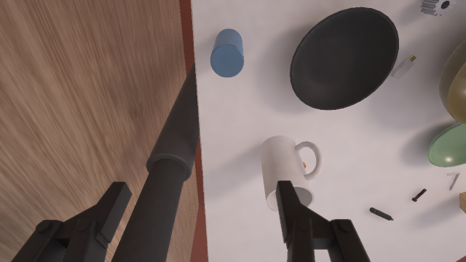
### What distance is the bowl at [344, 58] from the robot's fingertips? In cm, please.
29.3 centimetres.

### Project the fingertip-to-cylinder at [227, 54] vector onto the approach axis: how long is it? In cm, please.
16.6 centimetres.

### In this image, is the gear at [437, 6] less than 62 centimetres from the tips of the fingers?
Yes.

